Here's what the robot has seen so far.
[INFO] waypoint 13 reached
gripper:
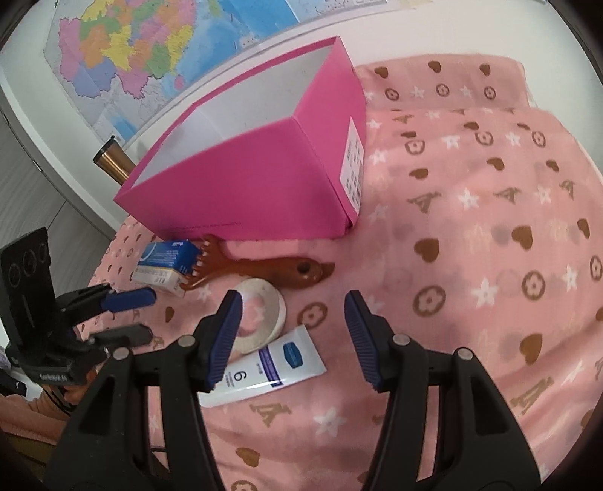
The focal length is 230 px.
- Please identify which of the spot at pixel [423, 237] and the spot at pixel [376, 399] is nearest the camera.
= spot at pixel [376, 399]
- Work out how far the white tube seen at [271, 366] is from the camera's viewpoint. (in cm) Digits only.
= 12.7
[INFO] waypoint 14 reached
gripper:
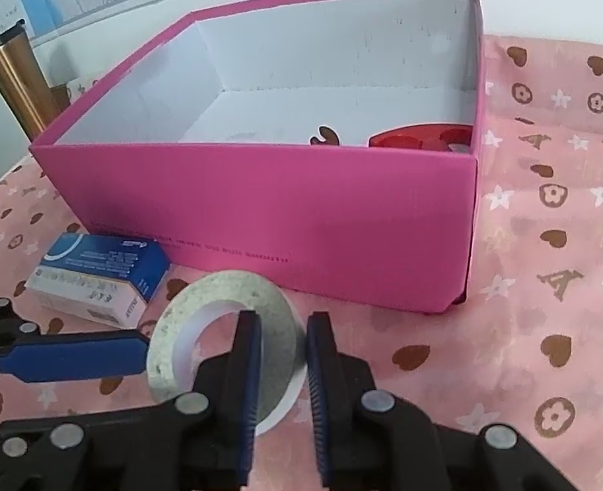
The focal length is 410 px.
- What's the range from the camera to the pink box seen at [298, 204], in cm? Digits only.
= 17.9
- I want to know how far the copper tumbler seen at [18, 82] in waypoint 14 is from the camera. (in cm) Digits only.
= 43.2
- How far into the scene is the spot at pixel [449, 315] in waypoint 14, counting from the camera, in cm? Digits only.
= 20.2
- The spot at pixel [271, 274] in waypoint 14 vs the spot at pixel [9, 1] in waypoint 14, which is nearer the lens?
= spot at pixel [271, 274] in waypoint 14
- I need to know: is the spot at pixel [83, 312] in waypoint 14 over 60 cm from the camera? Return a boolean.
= false
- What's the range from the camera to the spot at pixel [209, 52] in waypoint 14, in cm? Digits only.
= 40.5
